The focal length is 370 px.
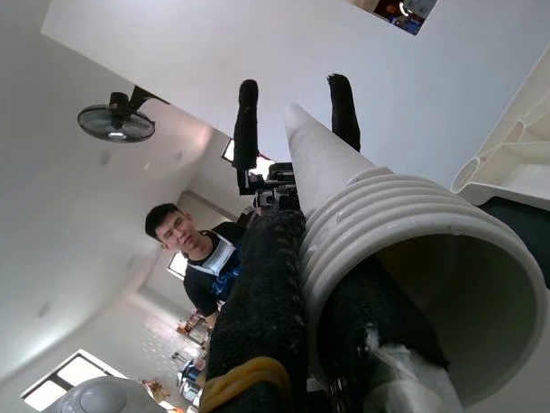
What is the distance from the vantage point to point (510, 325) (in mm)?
74

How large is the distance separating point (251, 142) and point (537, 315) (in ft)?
0.601

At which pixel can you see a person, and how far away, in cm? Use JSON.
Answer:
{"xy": [203, 252], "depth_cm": 138.7}

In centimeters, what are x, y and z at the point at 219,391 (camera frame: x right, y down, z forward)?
(-1.0, 3.2, 6.3)

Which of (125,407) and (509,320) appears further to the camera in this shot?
(125,407)

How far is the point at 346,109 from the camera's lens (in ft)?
0.768

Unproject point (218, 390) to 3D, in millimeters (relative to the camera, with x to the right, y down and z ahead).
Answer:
(-10, 32, 63)

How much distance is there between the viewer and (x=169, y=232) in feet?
4.205

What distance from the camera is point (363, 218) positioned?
2.70 inches

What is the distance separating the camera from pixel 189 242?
1.335 m

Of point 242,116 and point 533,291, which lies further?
point 242,116

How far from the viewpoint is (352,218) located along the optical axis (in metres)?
0.069

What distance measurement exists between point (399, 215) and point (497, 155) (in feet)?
1.419

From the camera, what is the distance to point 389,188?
7.4 cm

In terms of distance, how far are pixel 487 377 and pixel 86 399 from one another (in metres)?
0.399

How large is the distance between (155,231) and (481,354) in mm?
1291

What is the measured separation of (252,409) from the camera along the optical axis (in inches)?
2.37
